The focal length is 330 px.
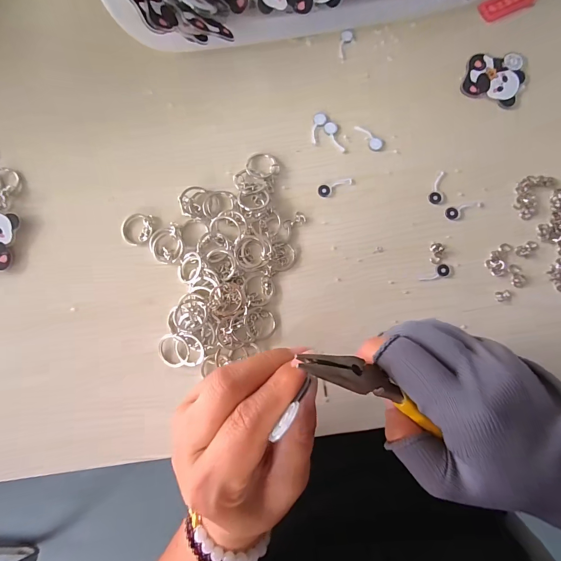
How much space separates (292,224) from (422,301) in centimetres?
11.5

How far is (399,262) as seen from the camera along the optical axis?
25.5cm

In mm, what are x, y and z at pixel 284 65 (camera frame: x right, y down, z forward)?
(3, -184, 282)

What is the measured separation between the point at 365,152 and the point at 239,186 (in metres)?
0.11

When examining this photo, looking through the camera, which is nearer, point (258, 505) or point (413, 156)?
point (258, 505)

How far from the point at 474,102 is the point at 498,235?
114 millimetres

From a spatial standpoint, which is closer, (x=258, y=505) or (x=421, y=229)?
(x=258, y=505)

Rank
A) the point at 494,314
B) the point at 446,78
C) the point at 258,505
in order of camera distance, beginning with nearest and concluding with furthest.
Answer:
the point at 258,505 → the point at 494,314 → the point at 446,78

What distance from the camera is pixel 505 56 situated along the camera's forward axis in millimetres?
278

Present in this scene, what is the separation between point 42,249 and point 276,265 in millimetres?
187

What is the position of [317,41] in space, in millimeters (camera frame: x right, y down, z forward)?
(32, -205, 282)

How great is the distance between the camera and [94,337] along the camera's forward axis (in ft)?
0.96

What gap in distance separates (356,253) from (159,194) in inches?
6.38

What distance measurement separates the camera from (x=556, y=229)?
0.25m

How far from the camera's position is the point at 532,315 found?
25.1cm

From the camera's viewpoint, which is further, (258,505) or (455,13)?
(455,13)

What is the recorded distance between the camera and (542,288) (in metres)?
0.25

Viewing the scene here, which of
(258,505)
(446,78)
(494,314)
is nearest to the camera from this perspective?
(258,505)

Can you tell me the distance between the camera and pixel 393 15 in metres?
0.28

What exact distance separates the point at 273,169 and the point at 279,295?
10.2 centimetres

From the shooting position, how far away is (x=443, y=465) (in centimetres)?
15.7

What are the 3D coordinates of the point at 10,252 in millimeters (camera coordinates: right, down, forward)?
(-209, -21, 254)

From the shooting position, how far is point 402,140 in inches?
10.58
